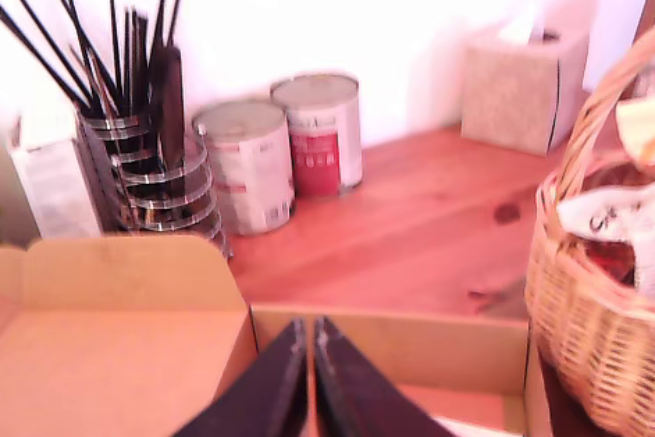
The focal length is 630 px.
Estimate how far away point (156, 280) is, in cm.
47.7
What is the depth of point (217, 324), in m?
0.450
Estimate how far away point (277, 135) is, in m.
0.629
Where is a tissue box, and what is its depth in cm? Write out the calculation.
Position in the image: (523, 95)
Edges: (464, 88), (582, 93)
Apparent size = √((582 - 464)² + (93 - 88)²) = 118 px
True size ≈ 13.6 cm
Distance = focal length × true size / apparent size = 630 × 13.6 / 118 = 72.6 cm
